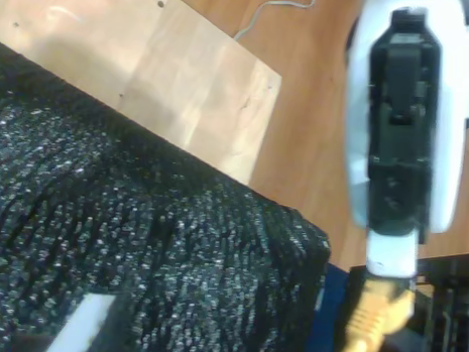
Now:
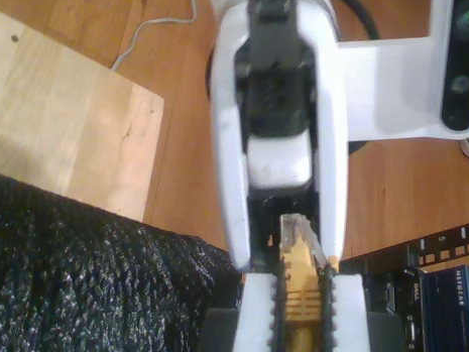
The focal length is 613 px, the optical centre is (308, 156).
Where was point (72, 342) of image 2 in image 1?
[175, 283]
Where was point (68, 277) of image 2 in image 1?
[181, 225]
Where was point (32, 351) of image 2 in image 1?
[141, 285]
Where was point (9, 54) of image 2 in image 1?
[154, 18]
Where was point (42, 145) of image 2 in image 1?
[171, 104]
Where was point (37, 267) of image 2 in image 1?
[157, 211]
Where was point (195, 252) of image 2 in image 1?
[292, 224]
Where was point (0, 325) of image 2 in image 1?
[118, 256]
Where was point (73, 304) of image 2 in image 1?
[181, 249]
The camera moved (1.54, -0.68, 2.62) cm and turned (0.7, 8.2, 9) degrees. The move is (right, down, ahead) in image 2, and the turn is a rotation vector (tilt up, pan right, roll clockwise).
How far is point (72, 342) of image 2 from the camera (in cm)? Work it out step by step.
Same point in image 1: (175, 283)
Lens distortion: small
With the camera's turn undone = (175, 283) rotated by (-0.7, -8.2, -9) degrees = (103, 323)
Shift in x = 103 − 72 = 31 px
Pixels from centre = 103 − 308 = -205 px
Depth = (focal length × move right − pixels from centre × move ahead) / shift = (613 × 1.54 − (-205) × 2.62) / 31 = (944.02 − (-537.1)) / 31 = 1481.12 / 31 = 47.8 cm
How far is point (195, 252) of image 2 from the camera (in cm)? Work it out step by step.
Same point in image 1: (292, 224)
Lens distortion: small
With the camera's turn undone = (292, 224) rotated by (-0.7, -8.2, -9) degrees = (215, 241)
Shift in x = 215 − 195 = 20 px
Pixels from centre = 215 − 308 = -93 px
Depth = (focal length × move right − pixels from centre × move ahead) / shift = (613 × 1.54 − (-93) × 2.62) / 20 = (944.02 − (-243.66)) / 20 = 1187.68 / 20 = 59.4 cm
